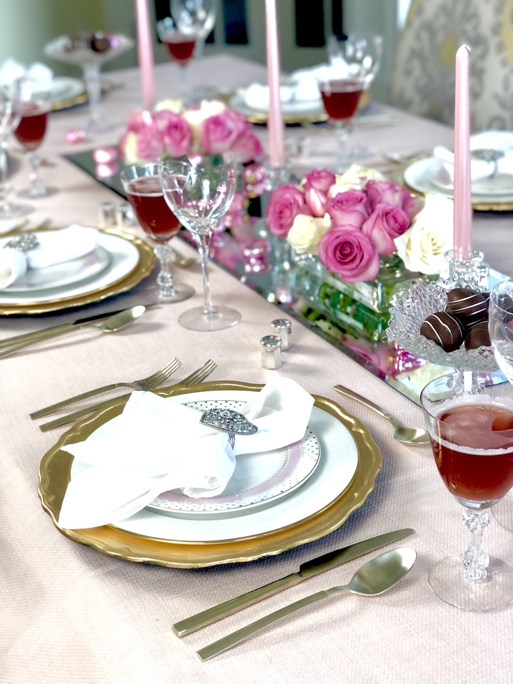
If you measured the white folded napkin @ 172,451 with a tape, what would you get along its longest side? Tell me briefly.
About 9 inches, I think.
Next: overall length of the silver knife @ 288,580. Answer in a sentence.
I'd say 9 inches.
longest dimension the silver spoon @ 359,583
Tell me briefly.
8 inches or so.
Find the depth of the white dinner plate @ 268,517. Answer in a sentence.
The camera is 47 inches from the white dinner plate @ 268,517.
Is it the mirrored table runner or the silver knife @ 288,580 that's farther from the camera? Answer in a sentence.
That would be the mirrored table runner.
